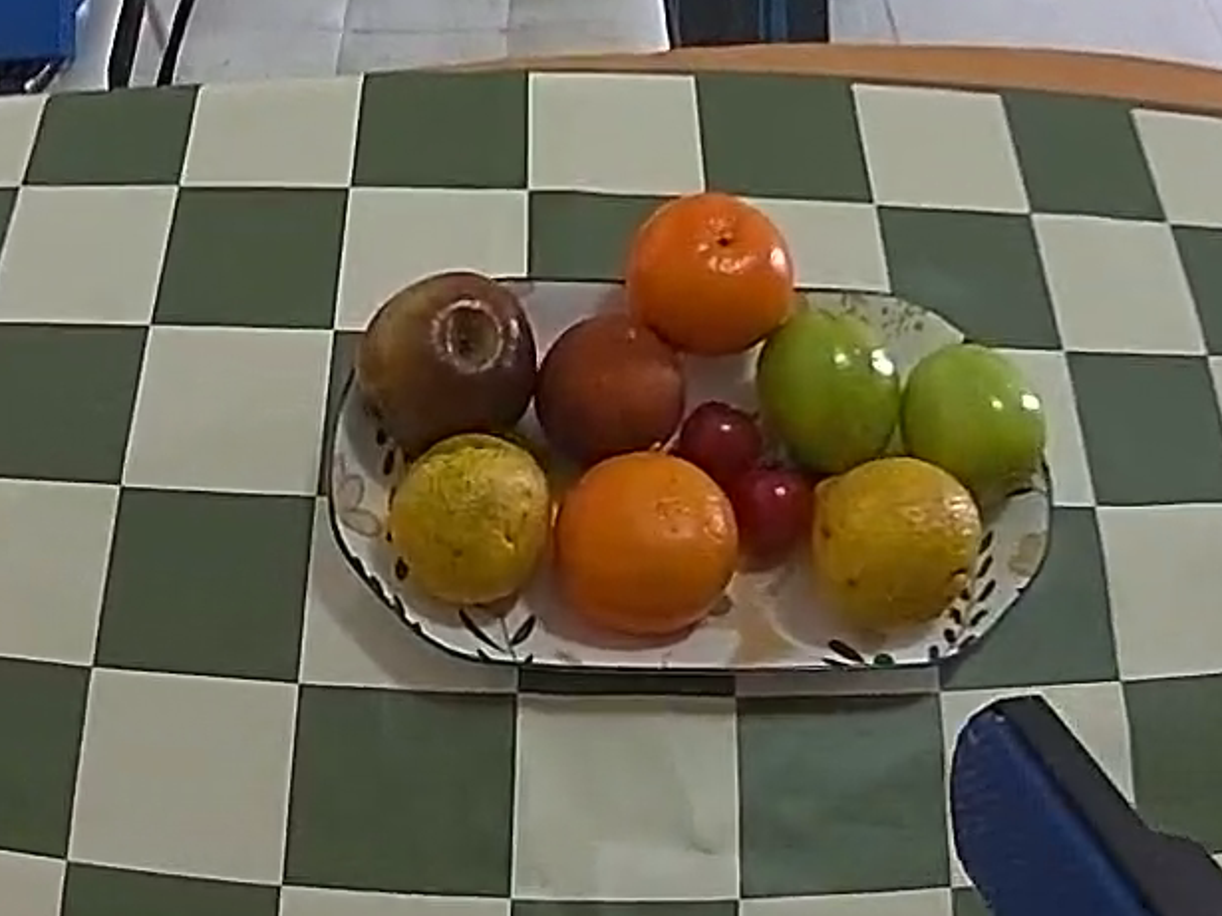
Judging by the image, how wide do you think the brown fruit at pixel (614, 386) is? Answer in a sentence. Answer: The brown fruit at pixel (614, 386) is approximately 2.1 inches in width.
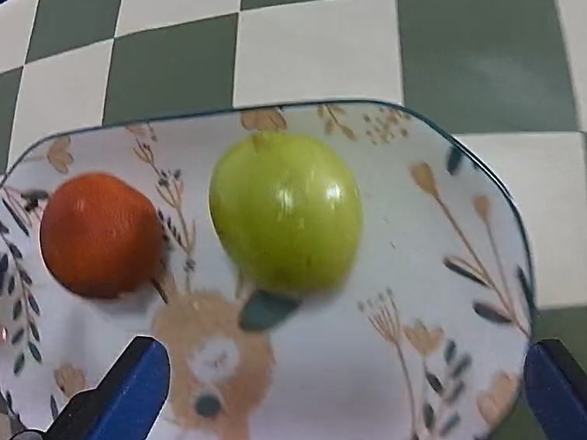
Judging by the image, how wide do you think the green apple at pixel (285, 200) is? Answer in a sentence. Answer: The green apple at pixel (285, 200) is approximately 2.1 inches in width.
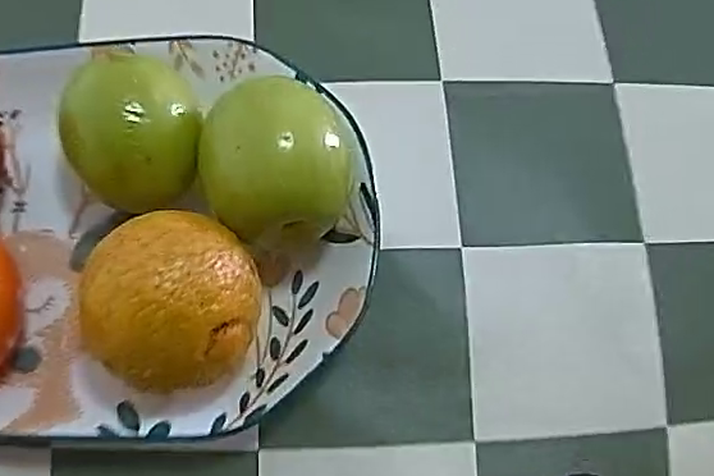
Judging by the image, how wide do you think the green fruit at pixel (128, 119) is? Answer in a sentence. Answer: The green fruit at pixel (128, 119) is approximately 2.0 inches in width.
